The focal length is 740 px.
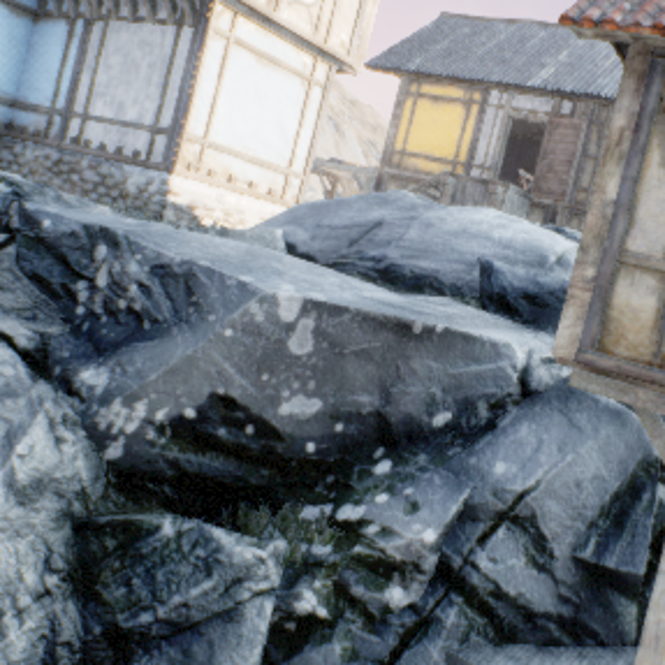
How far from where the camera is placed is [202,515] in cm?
768

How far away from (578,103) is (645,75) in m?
13.4

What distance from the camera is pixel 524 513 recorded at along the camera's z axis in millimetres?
7386

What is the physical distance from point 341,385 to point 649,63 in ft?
13.8

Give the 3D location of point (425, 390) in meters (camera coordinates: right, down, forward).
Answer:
(0.99, 0.58, 7.59)

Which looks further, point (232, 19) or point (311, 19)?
point (311, 19)

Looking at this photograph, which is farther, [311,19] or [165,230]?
[311,19]

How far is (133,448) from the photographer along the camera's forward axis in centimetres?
728

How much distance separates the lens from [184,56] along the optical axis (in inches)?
498

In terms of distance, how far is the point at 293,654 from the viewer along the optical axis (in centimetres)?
729

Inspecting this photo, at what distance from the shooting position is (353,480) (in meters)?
7.58

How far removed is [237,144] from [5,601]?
8.86 metres

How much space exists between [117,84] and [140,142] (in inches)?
52.6

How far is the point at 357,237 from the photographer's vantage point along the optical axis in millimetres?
9992

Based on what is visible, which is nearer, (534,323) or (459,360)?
(459,360)

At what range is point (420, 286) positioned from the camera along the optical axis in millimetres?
9138

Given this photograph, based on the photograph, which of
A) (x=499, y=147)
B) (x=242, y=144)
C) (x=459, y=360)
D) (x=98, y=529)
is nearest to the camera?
(x=98, y=529)

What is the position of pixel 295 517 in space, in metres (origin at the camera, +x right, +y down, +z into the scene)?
(-0.28, 1.76, 7.43)

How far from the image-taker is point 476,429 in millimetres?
7805

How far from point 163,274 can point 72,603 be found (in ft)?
9.27

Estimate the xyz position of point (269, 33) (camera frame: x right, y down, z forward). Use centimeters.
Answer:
(-99, -526, 1326)

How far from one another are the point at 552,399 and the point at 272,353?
3.06m

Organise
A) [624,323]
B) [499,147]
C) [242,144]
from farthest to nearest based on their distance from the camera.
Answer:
1. [499,147]
2. [242,144]
3. [624,323]
